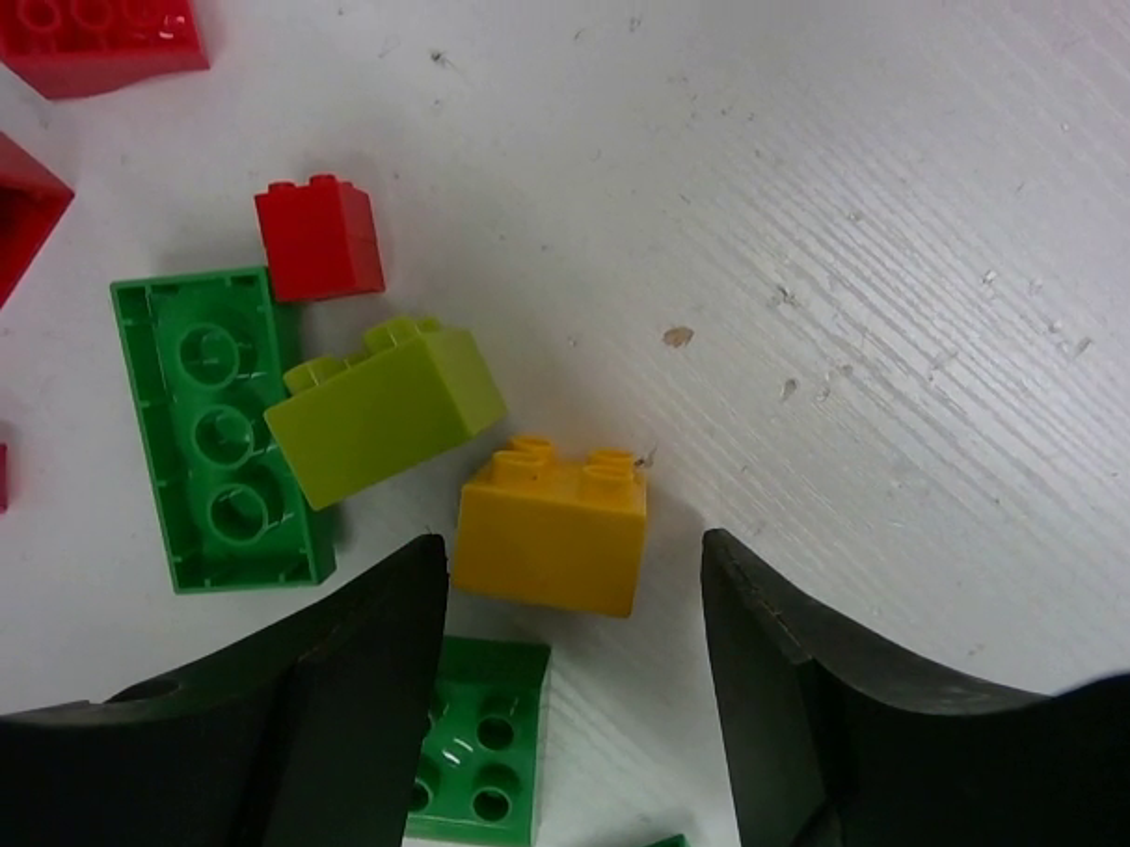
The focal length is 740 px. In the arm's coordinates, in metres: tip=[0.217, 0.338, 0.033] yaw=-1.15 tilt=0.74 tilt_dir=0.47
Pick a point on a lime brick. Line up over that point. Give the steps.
Lime brick: pixel (375, 414)
Going straight down, the gripper lands at: (573, 547)
Offset right in the picture ≈ -0.030 m
Offset up in the picture ≈ 0.029 m
Picture right, in the arm's axes = (cos(yaw), sin(yaw)) = (cos(-1.15), sin(-1.15)) = (0.408, -0.913)
Picture up, in the arm's axes = (-sin(yaw), cos(yaw)) = (0.913, 0.408)
Move = offset right · picture right + offset up · picture up = -0.030 · (0.408, -0.913) + 0.029 · (0.913, 0.408) = (0.014, 0.039) m
Goal = tip + move = (0.217, 0.338) + (0.014, 0.039) = (0.231, 0.377) m
Length of the move = √(0.014² + 0.039²) = 0.041 m
Lined up before moving (within 0.02 m)? 0.041 ≥ 0.02, so no
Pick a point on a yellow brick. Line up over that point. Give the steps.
Yellow brick: pixel (551, 531)
Going straight down, the gripper lands at: (573, 547)
Offset right in the picture ≈ -0.002 m
Offset up in the picture ≈ 0.008 m
Picture right, in the arm's axes = (cos(yaw), sin(yaw)) = (cos(-1.15), sin(-1.15)) = (0.408, -0.913)
Picture up, in the arm's axes = (-sin(yaw), cos(yaw)) = (0.913, 0.408)
Move = offset right · picture right + offset up · picture up = -0.002 · (0.408, -0.913) + 0.008 · (0.913, 0.408) = (0.006, 0.005) m
Goal = tip + move = (0.217, 0.338) + (0.006, 0.005) = (0.223, 0.343) m
Length of the move = √(0.006² + 0.005²) = 0.008 m
Lined up before moving (within 0.02 m)? 0.008 < 0.02, so yes
